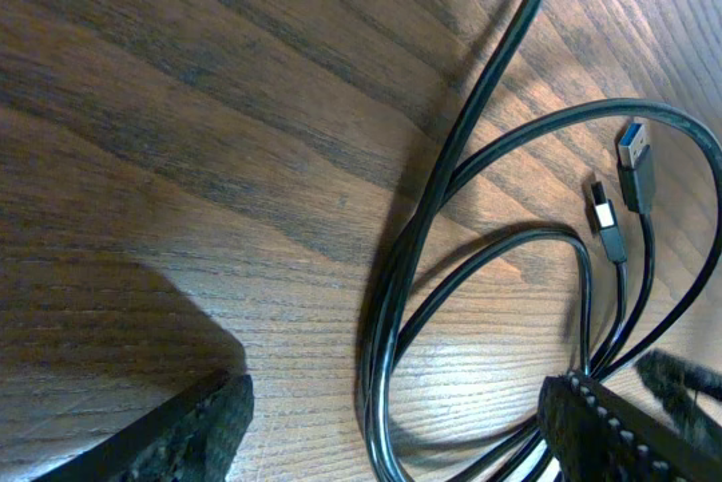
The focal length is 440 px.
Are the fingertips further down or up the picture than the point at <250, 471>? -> Up.
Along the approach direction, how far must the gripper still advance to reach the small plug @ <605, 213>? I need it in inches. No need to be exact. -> Approximately 3 in.
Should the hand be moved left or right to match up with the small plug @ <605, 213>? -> Right.
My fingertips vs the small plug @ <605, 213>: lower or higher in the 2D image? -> Lower.
